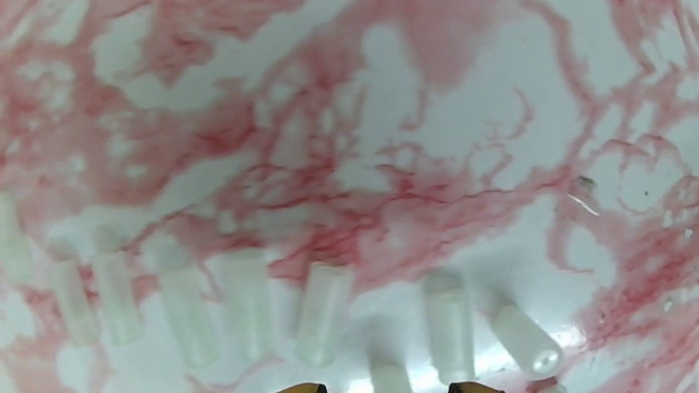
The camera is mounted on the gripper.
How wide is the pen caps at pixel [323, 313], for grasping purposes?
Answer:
1.5 centimetres
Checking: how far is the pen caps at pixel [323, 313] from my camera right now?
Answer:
15.0 centimetres
